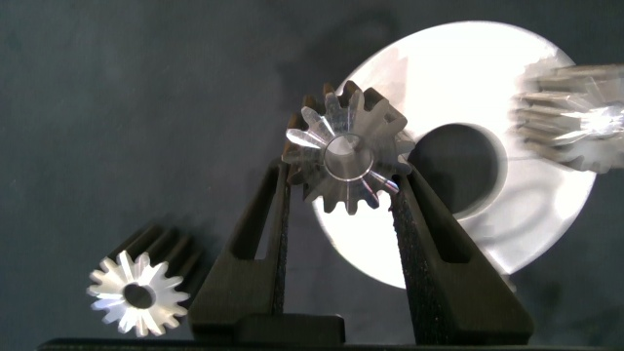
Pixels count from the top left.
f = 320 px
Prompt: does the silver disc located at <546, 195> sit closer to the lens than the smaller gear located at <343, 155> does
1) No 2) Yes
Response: 1

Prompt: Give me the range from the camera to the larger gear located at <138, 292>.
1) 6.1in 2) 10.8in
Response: 1

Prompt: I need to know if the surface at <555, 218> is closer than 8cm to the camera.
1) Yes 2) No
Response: 2

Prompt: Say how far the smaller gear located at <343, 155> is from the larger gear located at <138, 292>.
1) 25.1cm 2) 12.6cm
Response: 2

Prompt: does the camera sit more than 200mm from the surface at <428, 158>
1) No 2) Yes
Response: 1

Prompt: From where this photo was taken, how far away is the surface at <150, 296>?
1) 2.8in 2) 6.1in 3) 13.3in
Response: 2

